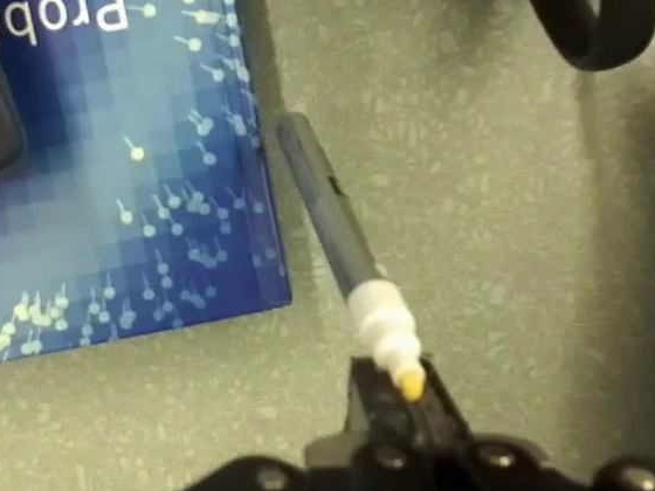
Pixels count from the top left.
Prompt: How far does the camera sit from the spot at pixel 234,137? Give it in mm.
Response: About 264 mm

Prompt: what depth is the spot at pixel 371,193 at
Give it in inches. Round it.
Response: About 12 in

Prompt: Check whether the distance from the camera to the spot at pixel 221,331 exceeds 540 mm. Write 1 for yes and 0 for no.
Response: 0

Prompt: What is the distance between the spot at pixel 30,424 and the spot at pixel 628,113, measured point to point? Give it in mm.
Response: About 240 mm

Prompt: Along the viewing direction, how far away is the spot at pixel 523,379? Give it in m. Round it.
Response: About 0.32 m

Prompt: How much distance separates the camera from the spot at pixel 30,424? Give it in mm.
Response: About 300 mm

